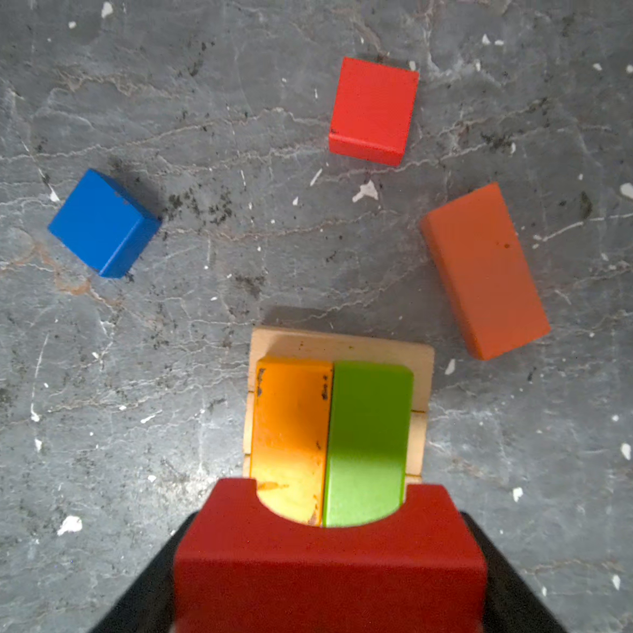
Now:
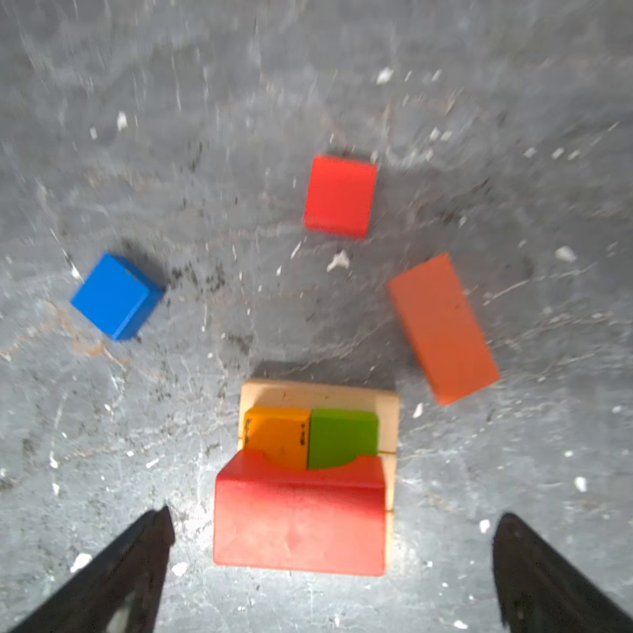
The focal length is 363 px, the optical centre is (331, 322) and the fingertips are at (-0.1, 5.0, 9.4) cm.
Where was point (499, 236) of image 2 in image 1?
[554, 168]
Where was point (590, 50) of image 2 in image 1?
out of view
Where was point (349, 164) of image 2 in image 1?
[385, 70]
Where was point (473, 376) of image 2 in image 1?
[518, 327]
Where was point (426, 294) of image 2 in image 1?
[470, 230]
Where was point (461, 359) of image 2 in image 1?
[507, 307]
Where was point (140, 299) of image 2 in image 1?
[132, 229]
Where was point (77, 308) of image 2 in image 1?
[57, 239]
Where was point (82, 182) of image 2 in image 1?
[59, 86]
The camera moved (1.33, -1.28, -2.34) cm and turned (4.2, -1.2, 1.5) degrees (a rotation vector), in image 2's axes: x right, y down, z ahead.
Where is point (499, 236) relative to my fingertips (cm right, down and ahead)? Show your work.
Same point in image 1: (554, 168)
Lens distortion: small
Corrected for the turn = (554, 168) rotated by (-4.2, 1.2, -1.5) degrees = (554, 191)
Shift in x = 554 - 499 = 55 px
Pixels from centre = 554 - 331 = 223 px
Depth = (focal length * move right - pixels from centre * move ahead) / shift = (363 * 1.33 - 223 * (-2.34)) / 55 = (482.79 - (-521.82)) / 55 = 1004.61 / 55 = 18.3 cm
Right of the camera ~ 8.5 cm
Down from the camera ~ -4.1 cm
Offset = (right, down, depth) - fingertips = (8.5, -4.1, 18.3) - (-0.1, 5.0, 9.4) = (8.6, -9.1, 8.9) cm
Would closing now pinch that exact spot? no
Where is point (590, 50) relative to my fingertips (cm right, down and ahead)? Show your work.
Same point in image 1: out of view, so can't triangulate
Depth ~ 17.7 cm
Right of the camera ~ 12.8 cm
Down from the camera ~ -12.5 cm
Offset = (right, down, depth) - fingertips = (12.8, -12.5, 17.7) - (-0.1, 5.0, 9.4) = (12.9, -17.5, 8.3) cm
Would closing now pinch that exact spot? no
